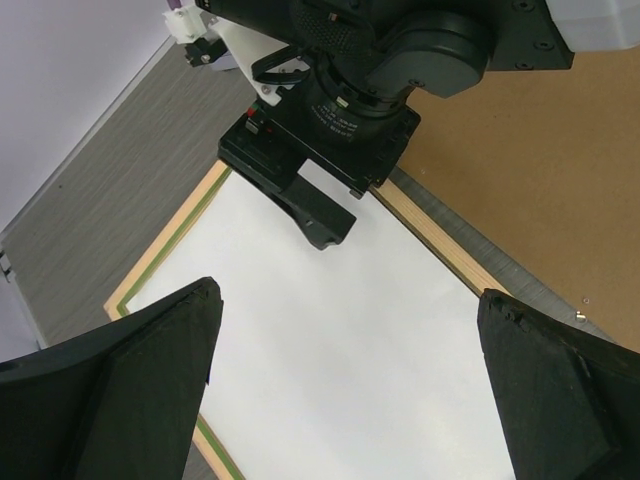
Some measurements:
Range to the point at [34, 93]?
(1) 0.26 metres
(2) 0.53 metres
(3) 1.06 metres
(4) 2.14 metres
2

Estimate depth: the point at [248, 215].
(1) 0.47 metres
(2) 0.22 metres
1

Out of the point at [349, 400] and the point at [206, 19], which one is the farther away?
(1) the point at [349, 400]
(2) the point at [206, 19]
1

The point at [62, 458] from the point at [560, 89], distance?
(1) 0.25 metres
(2) 0.41 metres
2

Guess how far the point at [62, 458] is from the lens.
(1) 0.11 metres
(2) 0.07 metres
2

Give me the depth of the point at [318, 303].
(1) 0.43 metres
(2) 0.63 metres
1

What is the depth value of the point at [560, 89]?
(1) 0.07 metres
(2) 0.16 metres
(3) 0.77 metres
(4) 0.35 metres
4

